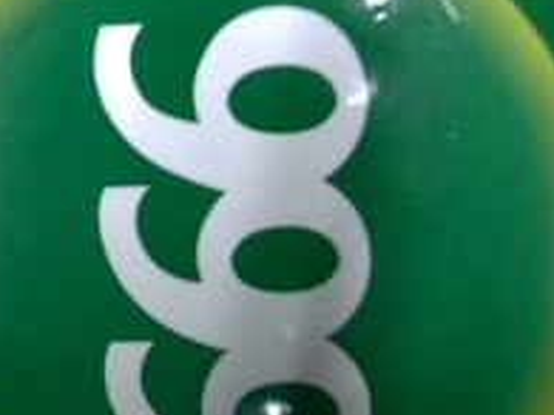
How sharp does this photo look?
Slightly soft and blurry
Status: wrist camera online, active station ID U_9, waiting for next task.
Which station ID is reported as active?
U_9
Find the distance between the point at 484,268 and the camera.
About 2.7 inches.
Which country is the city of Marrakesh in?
Marrakesh is in Morocco.
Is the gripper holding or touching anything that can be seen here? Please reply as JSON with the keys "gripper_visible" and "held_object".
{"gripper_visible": false, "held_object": null}
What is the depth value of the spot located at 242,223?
About 2.5 inches.
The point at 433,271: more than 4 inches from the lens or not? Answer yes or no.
No.
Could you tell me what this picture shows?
It is a close-up of a shiny green surface with large white rounded digits, turned sideways and running down the picture, and yellowish areas near some of the edges.
